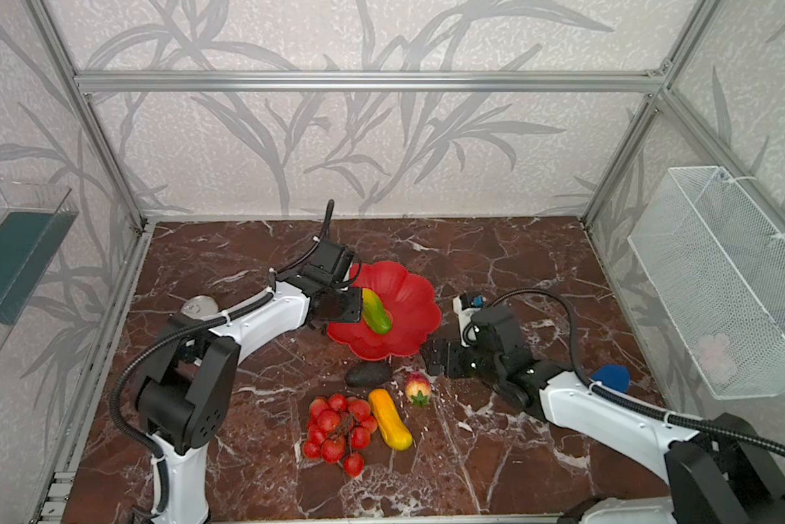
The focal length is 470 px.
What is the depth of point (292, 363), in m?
0.979
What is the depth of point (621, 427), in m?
0.523
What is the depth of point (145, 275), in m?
1.130
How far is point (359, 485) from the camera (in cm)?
82.7
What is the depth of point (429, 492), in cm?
82.4
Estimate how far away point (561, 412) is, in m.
0.607
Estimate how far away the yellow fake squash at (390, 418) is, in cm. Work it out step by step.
Physical span: about 12.2 cm
Endpoints: (375, 387), (406, 449)
Apparent span = sqrt((406 - 375)^2 + (449 - 387)^2) = 69 px
Distance = focal length * physical span / apparent span = 470 * 12.2 / 69 = 83.1 cm
